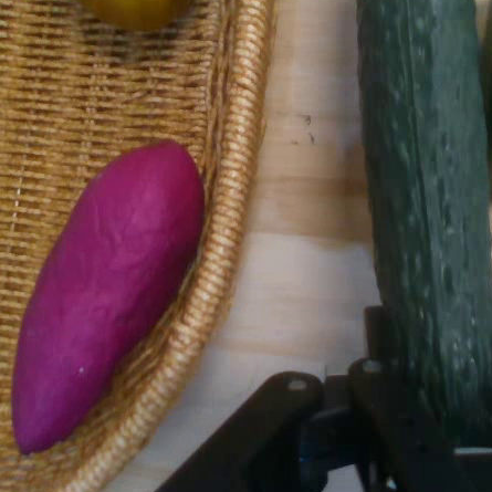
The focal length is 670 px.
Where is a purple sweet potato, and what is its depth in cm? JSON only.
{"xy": [108, 288], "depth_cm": 22.2}
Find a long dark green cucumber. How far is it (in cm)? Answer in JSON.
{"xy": [424, 166], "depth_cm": 15.5}
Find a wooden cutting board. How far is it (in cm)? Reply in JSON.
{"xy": [297, 288], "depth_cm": 26.0}
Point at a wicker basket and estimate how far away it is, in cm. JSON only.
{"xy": [230, 188], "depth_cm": 21.8}
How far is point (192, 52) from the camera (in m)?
0.278
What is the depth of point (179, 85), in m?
0.277
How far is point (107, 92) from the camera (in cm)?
28.3
